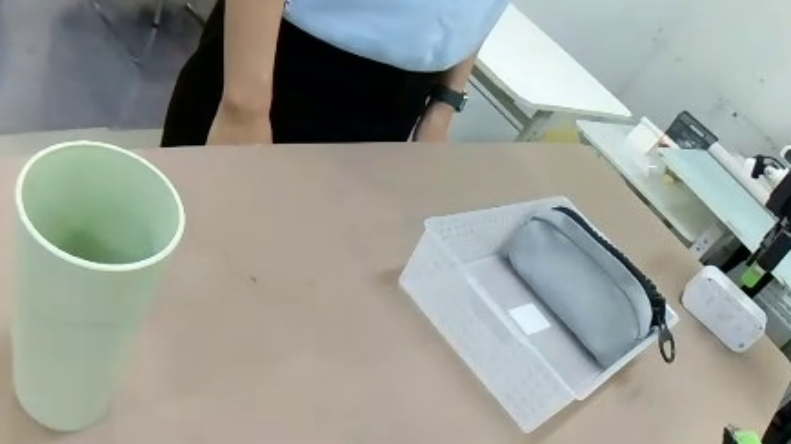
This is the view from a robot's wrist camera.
Working right-to-left across the frame, which of the cup and the grey pouch gets handled last, the grey pouch or the cup?

the cup

Supposing the image were spun a quarter turn twice, would the cup lie to the right or left of the grey pouch?

right

If paint floods the photo upward from the bottom, does the grey pouch stay clear of it longer than the cup?

no

Towing the grey pouch and the cup away from the lens together, is the grey pouch the trailing one?

no

Suppose a leash fixed at the camera lets a toy go as far as the cup at most. Could the toy get to the grey pouch?

no

